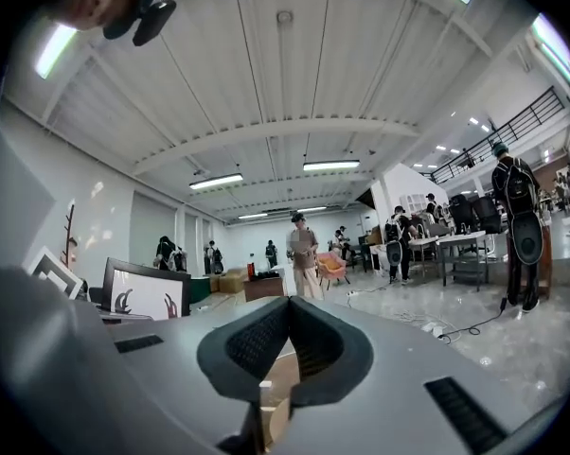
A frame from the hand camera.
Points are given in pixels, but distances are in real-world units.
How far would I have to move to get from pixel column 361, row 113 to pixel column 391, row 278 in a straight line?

That's roughly 122.5in.

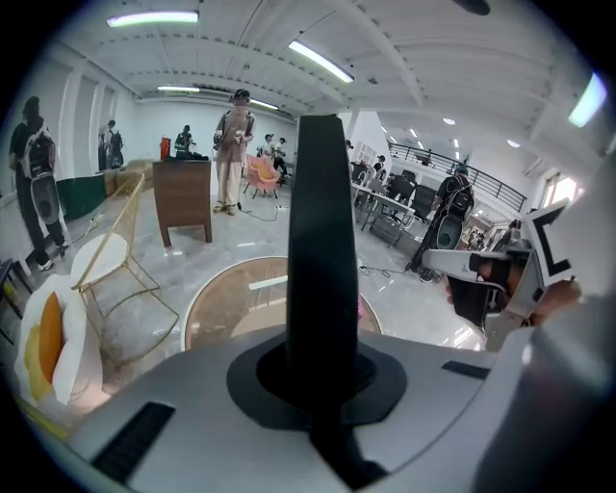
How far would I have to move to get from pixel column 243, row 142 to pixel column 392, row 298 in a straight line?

That's roughly 98.6in.

